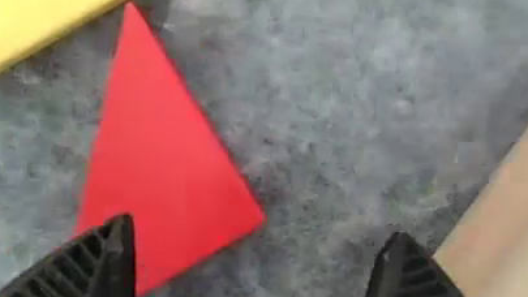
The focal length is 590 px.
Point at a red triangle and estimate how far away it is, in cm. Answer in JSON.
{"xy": [167, 160], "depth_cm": 17.1}
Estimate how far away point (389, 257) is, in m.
0.120
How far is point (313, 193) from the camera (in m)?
0.165
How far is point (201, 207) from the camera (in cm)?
16.9
